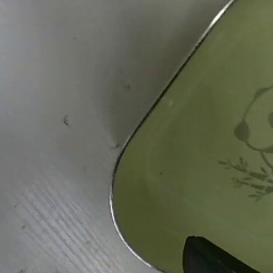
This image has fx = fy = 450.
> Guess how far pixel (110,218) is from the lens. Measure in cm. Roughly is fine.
23 centimeters
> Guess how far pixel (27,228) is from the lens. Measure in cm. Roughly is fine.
22 centimeters
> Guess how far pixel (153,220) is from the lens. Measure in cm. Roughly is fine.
22 centimeters
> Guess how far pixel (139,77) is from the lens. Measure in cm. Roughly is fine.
20 centimeters
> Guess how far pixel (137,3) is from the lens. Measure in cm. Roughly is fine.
19 centimeters
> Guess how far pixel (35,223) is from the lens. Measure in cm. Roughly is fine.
22 centimeters
